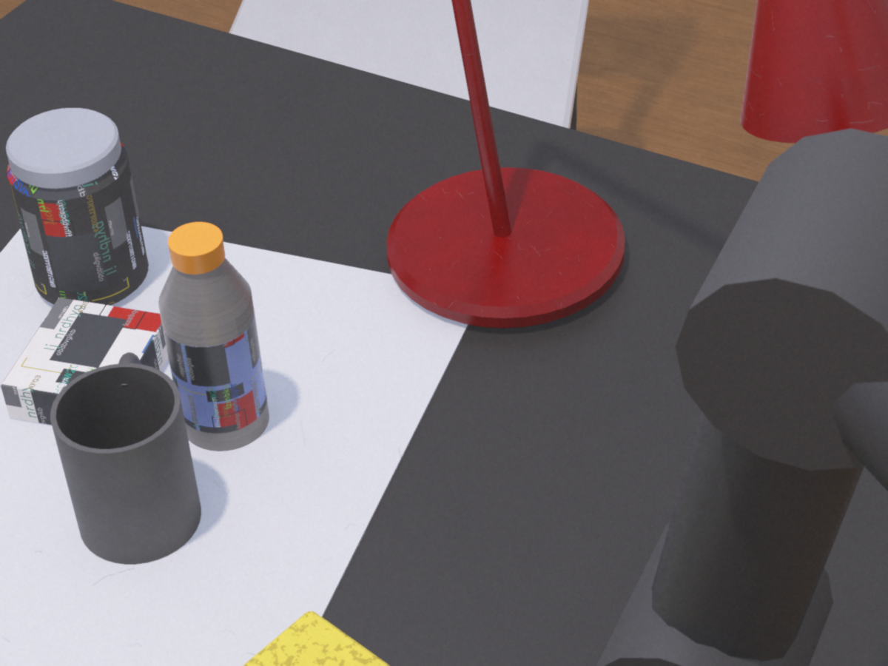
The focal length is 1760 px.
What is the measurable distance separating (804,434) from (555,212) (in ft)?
1.83

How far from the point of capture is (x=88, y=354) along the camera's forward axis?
1065mm

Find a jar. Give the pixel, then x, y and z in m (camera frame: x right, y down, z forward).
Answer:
(77, 206), at (-0.225, -0.077, 1.079)

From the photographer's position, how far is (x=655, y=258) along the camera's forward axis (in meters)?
1.16

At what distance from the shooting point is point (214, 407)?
1.02 metres

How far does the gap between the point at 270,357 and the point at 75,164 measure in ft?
0.55

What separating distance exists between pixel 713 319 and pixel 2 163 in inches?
30.92

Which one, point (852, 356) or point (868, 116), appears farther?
point (868, 116)

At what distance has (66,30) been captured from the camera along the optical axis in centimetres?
140.2

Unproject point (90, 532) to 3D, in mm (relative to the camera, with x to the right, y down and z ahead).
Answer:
(-195, 110, 969)

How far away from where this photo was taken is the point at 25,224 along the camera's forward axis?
3.613 feet

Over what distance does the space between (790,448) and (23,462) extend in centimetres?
55.2

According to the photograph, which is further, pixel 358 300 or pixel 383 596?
pixel 358 300

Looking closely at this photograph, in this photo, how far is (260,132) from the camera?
1287mm

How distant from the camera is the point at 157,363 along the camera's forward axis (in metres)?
1.09

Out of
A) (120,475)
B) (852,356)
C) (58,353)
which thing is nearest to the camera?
(852,356)

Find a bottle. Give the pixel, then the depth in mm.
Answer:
[212, 342], 983 mm

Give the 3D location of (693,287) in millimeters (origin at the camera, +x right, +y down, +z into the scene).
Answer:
(161, -29, 1137)

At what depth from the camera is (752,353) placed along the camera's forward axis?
0.61 meters
